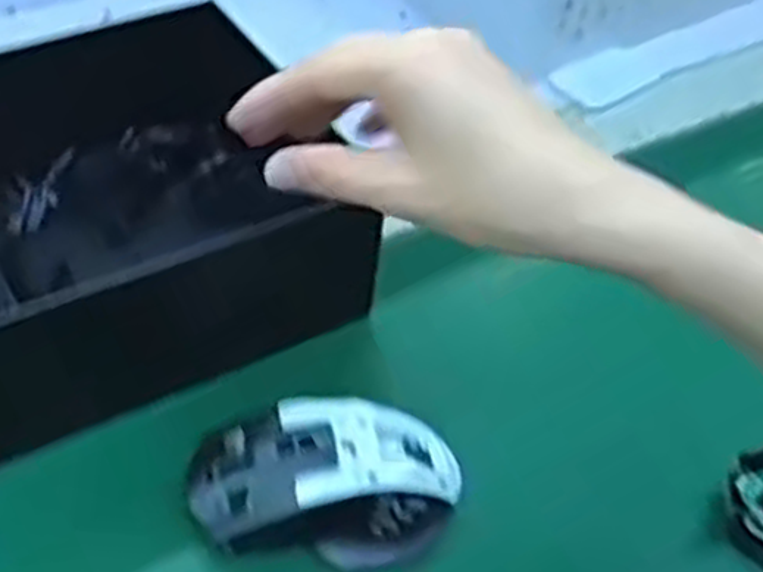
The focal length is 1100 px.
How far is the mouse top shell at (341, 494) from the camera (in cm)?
46.6
